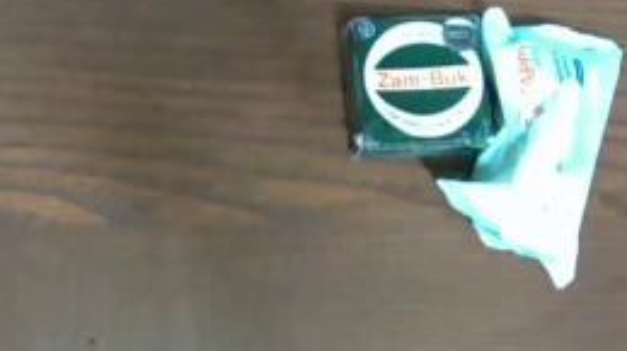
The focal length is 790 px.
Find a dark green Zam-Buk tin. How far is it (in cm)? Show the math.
Pixel: (422, 102)
Edges: (346, 88), (487, 83)
Apparent span = sqrt((487 - 346)^2 + (88 - 83)^2) = 141 px
True span ≈ 6.5 cm
Depth = focal length * true span / apparent span = 790 * 6.5 / 141 = 36.4 cm
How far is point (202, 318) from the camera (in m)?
0.361
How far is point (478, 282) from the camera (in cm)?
37.6
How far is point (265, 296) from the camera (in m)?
0.365
